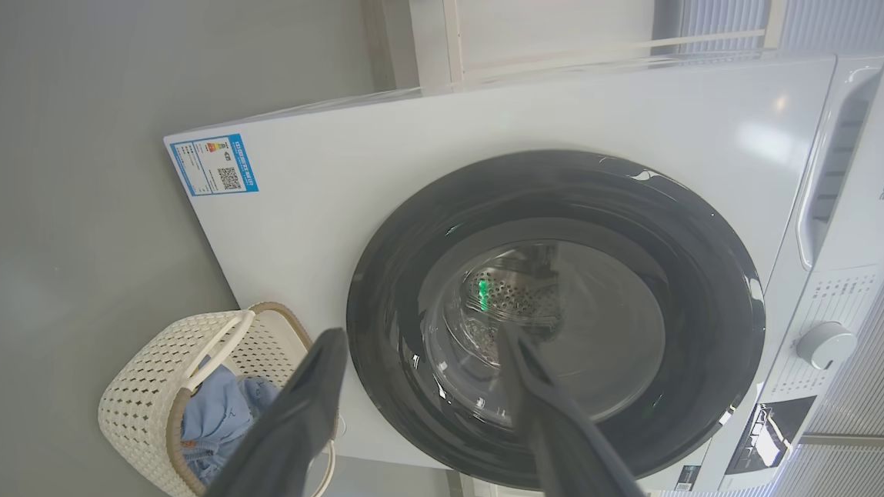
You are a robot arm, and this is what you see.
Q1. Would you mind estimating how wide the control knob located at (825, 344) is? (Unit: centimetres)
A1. 5.2

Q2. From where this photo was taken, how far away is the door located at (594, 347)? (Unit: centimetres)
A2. 48.3

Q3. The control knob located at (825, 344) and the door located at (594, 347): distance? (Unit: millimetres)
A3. 229

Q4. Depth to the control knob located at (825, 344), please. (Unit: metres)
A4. 0.381

